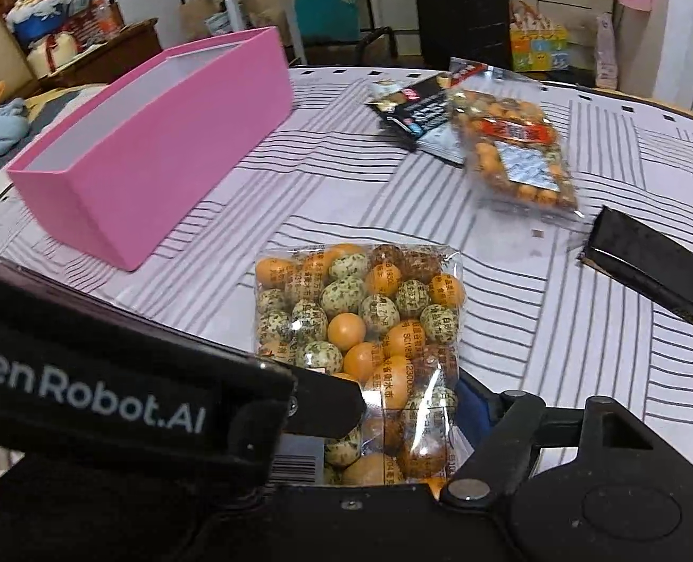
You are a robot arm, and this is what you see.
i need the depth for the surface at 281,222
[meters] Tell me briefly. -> Depth: 0.297 metres.
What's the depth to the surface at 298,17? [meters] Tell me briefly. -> 1.273 metres from the camera.
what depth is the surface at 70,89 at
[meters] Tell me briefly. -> It's roughly 0.916 metres from the lens.
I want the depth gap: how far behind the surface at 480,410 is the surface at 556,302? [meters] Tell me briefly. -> Around 0.103 metres deeper.
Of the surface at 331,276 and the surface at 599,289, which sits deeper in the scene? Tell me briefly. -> The surface at 599,289, I'd say.
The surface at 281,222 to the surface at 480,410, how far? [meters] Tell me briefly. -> Around 0.226 metres, point to point.
